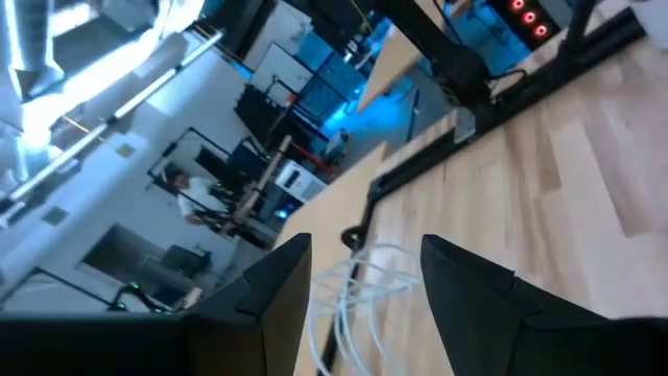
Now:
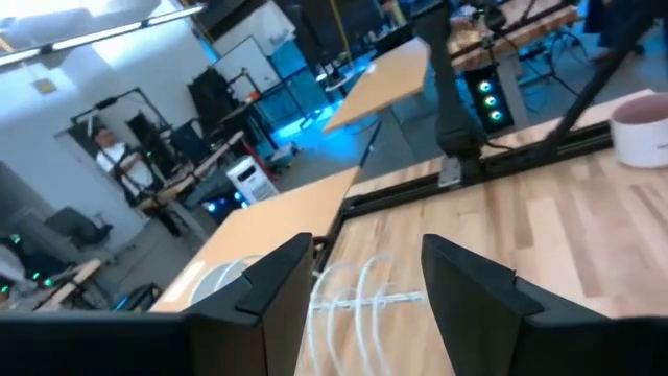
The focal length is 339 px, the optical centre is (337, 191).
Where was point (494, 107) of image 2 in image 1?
[534, 22]
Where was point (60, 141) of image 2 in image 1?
[150, 191]
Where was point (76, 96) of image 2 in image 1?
[151, 150]
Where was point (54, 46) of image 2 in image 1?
[116, 115]
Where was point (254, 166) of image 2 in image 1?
[296, 170]
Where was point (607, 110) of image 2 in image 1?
out of view
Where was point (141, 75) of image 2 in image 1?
[193, 114]
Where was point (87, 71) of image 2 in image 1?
[152, 125]
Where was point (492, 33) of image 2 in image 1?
out of view
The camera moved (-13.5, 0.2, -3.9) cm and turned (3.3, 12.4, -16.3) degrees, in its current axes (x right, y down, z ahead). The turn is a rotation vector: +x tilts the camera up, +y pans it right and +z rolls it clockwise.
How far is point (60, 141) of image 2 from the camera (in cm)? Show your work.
Same point in image 1: (150, 191)
Lens distortion: small
Without the rotation = (150, 191) rotated by (-3.3, -12.4, 16.3) degrees = (48, 140)
Shift in x = 48 − 60 = -12 px
Pixels from centre = 48 − 337 = -289 px
Depth = (focal length × move right − pixels from centre × move ahead) / shift = (339 × (-13.5) − (-289) × (-3.9)) / (-12) = (-4576.5 − 1127.1) / (-12) = -5703.6 / (-12) = 475.3 cm
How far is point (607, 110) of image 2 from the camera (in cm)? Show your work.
Same point in image 1: out of view, so can't triangulate
Depth ≈ 72.3 cm
